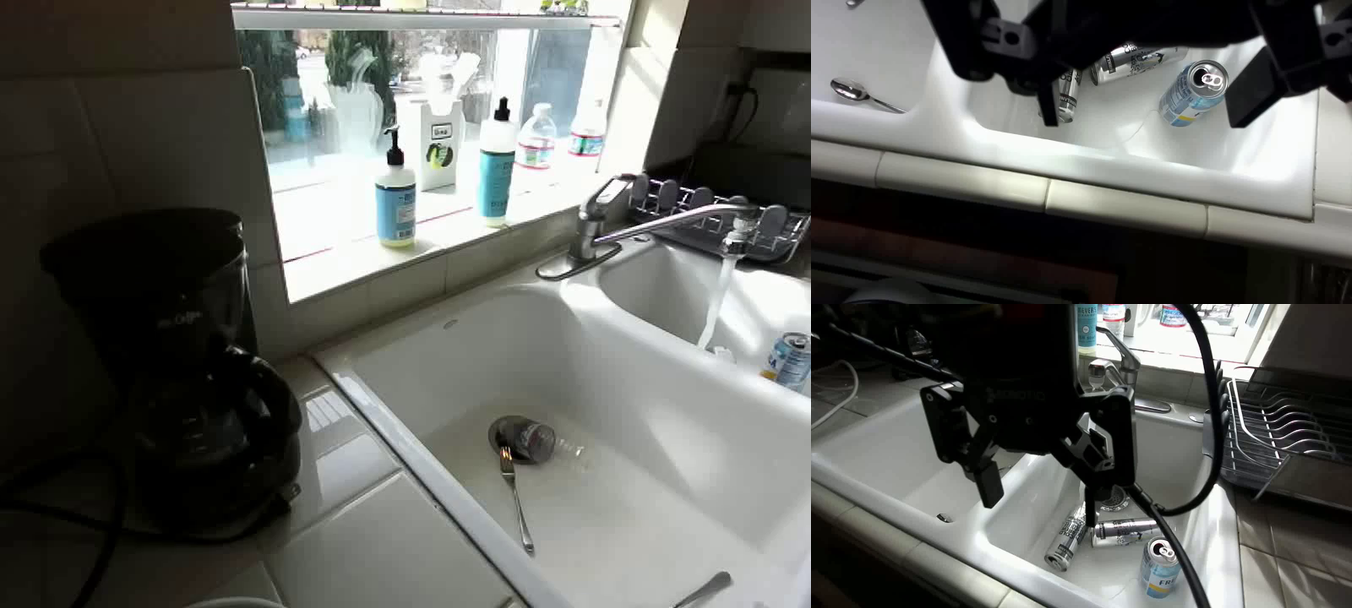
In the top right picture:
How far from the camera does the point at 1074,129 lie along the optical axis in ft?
1.24

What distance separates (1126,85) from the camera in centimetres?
38.0

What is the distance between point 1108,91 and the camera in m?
0.38
